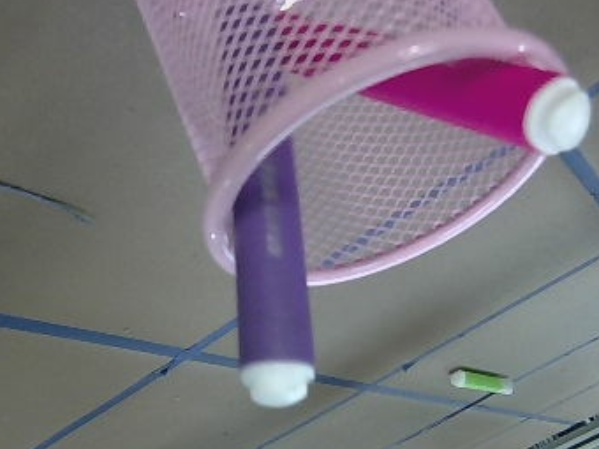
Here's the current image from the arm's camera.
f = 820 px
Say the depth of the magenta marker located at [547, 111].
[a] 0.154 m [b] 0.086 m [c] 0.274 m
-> a
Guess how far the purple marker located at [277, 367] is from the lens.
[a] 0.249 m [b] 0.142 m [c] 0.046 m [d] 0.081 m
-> b
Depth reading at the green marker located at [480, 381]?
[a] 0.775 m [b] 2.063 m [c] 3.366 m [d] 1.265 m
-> a
